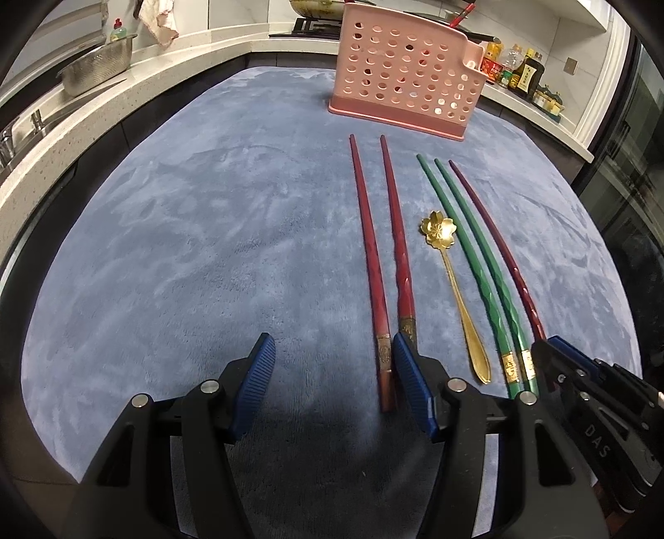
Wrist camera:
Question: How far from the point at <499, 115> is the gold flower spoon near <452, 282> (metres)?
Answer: 0.808 metres

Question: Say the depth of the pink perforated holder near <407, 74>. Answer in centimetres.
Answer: 21.4 centimetres

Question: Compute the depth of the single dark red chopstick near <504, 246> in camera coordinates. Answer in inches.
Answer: 6.9 inches

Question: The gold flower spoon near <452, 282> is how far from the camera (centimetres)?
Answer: 15.1 centimetres

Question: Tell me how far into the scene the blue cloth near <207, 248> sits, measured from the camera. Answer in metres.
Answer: 0.143 metres

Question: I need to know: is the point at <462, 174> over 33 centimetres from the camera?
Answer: no

